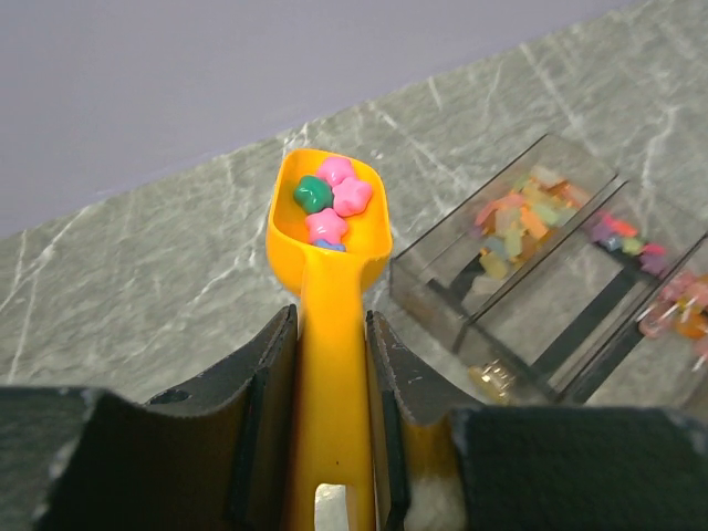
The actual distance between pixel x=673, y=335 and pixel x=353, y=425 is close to 15.4 inches.
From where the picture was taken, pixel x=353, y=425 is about 4.4 inches away.
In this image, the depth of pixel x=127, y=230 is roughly 18.0 inches.
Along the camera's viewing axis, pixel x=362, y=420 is 4.4 inches out.
